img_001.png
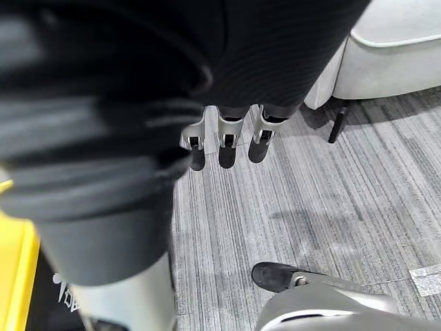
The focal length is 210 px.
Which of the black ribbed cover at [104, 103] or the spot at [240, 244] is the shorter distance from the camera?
The black ribbed cover at [104, 103]
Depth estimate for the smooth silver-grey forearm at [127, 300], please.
5.0 cm
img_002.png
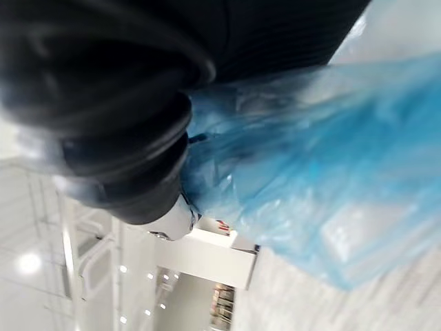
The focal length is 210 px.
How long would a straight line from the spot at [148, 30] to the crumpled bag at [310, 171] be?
10.0 cm
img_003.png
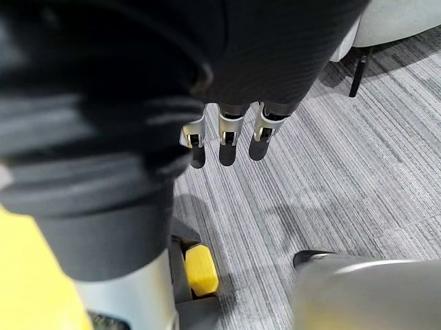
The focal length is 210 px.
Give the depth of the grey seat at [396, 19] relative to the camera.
41.6 cm
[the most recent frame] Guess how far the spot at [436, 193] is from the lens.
47.2 cm
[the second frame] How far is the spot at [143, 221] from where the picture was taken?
10.9 cm
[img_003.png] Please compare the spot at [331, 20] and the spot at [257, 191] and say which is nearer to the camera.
The spot at [331, 20]
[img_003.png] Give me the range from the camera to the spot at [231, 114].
11.3 cm
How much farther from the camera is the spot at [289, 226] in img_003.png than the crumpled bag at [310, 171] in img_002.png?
43.1 cm
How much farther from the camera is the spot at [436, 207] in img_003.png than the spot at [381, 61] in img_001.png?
9.9 cm
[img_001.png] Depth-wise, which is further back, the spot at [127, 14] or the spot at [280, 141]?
The spot at [280, 141]
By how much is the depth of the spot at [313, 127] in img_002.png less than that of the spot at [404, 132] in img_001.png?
45.3 cm
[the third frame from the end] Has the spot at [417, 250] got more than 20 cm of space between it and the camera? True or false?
True
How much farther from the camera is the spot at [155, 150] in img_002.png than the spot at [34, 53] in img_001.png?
3.6 cm
